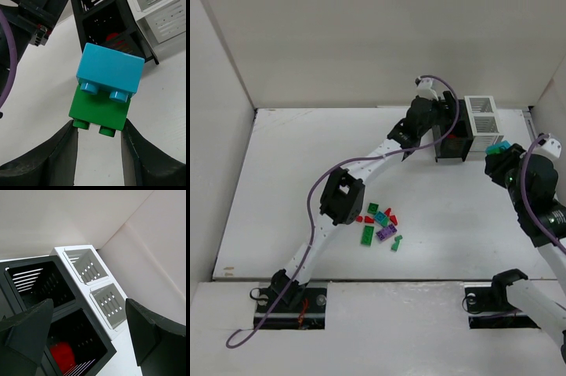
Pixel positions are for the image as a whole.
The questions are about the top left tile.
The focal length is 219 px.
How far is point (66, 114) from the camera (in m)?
0.537
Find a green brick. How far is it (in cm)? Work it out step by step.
Pixel: (98, 109)
Opposite edges: (72, 103), (125, 119)
Size in pixels = sqrt((125 - 72)^2 + (119 - 103)^2) = 55 px
Actual size: about 3.2 cm
Depth = focal length * actual size / size in pixels = 219 * 3.2 / 55 = 12.7 cm
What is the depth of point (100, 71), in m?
0.113
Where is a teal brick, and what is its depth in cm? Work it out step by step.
Pixel: (110, 74)
Opposite edges: (79, 65), (138, 82)
Size in pixels = sqrt((138 - 79)^2 + (82 - 65)^2) = 61 px
Actual size: about 3.2 cm
Depth = focal length * actual size / size in pixels = 219 * 3.2 / 61 = 11.5 cm
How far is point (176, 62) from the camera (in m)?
0.441
